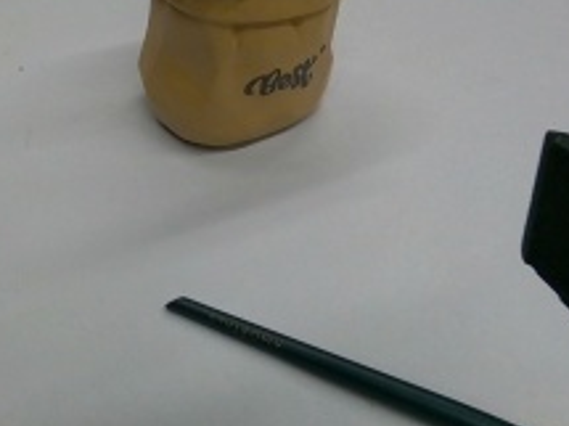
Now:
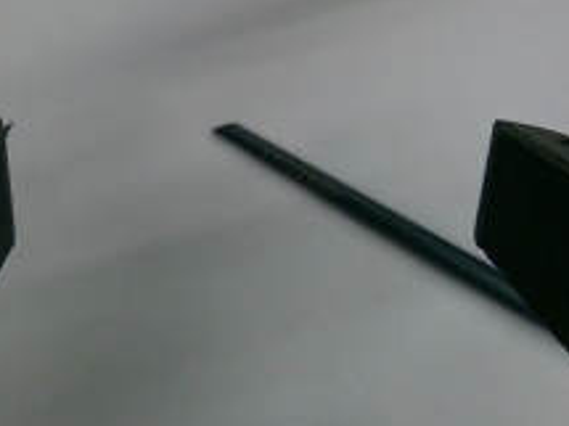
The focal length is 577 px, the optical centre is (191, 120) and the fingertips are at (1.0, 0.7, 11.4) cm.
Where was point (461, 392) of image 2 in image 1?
out of view
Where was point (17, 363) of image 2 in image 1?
out of view
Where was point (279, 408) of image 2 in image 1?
out of view
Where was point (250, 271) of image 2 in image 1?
out of view
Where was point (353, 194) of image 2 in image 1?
[293, 343]
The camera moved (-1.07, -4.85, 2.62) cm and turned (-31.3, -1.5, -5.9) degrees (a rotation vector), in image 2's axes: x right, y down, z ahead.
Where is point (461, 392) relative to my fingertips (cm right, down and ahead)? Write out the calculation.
In image 1: out of view, so can't triangulate
Depth ≈ 14.2 cm
Right of the camera = (x - centre x) · depth / focal length = (461 - 191) · 14.2 / 577 = 6.6 cm
Down from the camera = (y - centre y) · depth / focal length = (392 - 120) · 14.2 / 577 = 6.7 cm
Offset = (right, down, depth) - fingertips = (6.6, 6.7, 14.2) - (1.0, 0.7, 11.4) = (5.6, 6.0, 2.8) cm
Would closing now pinch that exact spot? no
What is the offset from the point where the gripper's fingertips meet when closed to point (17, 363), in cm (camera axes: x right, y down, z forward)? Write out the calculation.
In image 1: out of view, so can't triangulate
Depth ≈ 13.8 cm
Right of the camera = (x - centre x) · depth / focal length = (17 - 191) · 13.8 / 577 = -4.2 cm
Down from the camera = (y - centre y) · depth / focal length = (363 - 120) · 13.8 / 577 = 5.8 cm
Offset = (right, down, depth) - fingertips = (-4.2, 5.8, 13.8) - (1.0, 0.7, 11.4) = (-5.2, 5.1, 2.4) cm
Would closing now pinch that exact spot? no
